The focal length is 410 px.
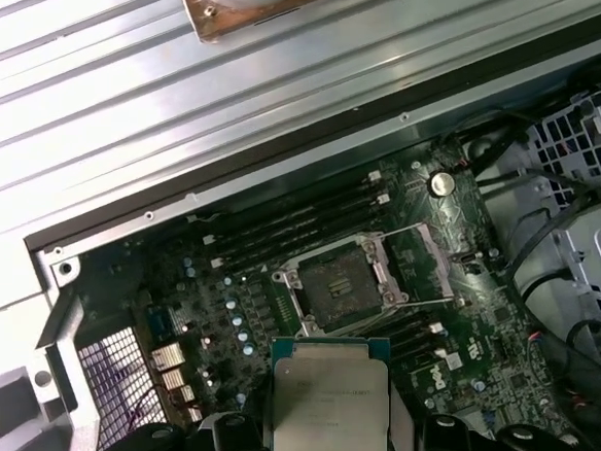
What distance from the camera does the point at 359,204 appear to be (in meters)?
0.35

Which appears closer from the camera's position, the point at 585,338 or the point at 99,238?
the point at 99,238

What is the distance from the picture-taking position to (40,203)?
38.2 cm

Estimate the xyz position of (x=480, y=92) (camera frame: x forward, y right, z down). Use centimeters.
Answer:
(20.3, 9.0, -6.7)

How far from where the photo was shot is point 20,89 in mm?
387

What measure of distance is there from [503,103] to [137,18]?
336 millimetres

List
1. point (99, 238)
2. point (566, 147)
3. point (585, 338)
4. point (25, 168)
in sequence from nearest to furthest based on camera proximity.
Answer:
point (99, 238)
point (566, 147)
point (585, 338)
point (25, 168)

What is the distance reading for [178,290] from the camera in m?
0.35

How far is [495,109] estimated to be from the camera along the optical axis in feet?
1.12

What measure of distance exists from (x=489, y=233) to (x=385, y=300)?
0.11 meters

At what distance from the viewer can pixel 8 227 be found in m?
0.38

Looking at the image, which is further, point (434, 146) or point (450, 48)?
point (450, 48)

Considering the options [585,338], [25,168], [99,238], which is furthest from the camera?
[25,168]

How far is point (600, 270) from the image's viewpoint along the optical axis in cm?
26.5

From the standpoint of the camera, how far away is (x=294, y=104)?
1.241ft

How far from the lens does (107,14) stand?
38.7 cm

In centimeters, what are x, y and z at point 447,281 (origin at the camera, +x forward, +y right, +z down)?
(29.3, 10.6, 4.1)

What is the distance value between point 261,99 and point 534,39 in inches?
9.28

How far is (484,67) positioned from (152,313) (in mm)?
304

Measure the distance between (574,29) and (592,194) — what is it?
13.6 cm

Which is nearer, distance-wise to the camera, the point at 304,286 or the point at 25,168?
the point at 304,286

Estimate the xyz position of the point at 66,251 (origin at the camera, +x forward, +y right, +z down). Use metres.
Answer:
(0.207, -0.118, 0.013)
